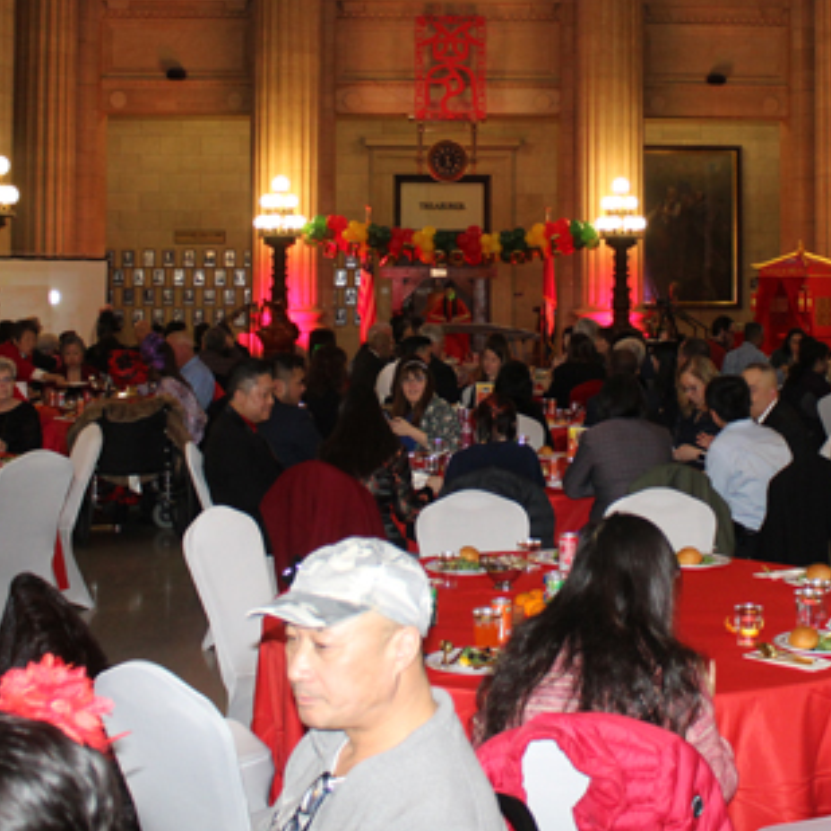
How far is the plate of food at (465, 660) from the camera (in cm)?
390.8
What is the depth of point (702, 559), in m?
5.203
